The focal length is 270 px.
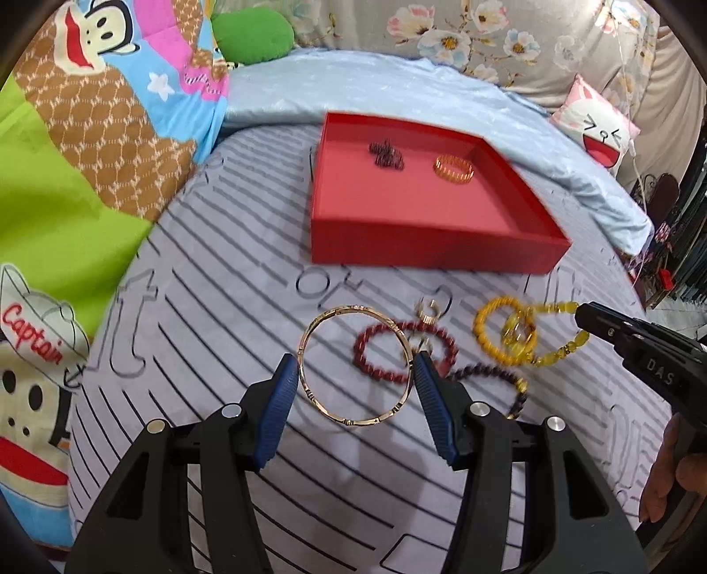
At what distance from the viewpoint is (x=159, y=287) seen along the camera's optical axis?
18.0cm

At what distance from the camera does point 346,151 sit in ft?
1.077

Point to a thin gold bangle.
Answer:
[354,316]

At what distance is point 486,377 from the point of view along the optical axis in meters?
0.171

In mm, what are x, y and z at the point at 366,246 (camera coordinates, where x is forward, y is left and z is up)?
(193, -9, 29)

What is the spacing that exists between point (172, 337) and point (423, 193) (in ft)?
0.929

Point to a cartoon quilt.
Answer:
[66,177]

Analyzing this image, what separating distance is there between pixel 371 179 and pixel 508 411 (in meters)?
0.267

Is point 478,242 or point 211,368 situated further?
point 478,242

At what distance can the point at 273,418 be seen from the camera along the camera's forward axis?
0.079m

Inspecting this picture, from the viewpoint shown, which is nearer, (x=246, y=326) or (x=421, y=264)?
(x=246, y=326)

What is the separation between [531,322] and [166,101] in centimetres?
54.4

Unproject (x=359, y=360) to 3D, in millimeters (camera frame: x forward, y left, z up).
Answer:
(168, -3, -46)

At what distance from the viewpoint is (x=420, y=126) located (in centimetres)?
32.5

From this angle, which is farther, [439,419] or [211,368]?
[211,368]

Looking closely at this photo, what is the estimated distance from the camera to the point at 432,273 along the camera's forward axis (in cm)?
21.9

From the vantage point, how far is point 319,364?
0.167 m

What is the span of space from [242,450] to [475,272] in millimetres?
224

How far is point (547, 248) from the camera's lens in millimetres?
199
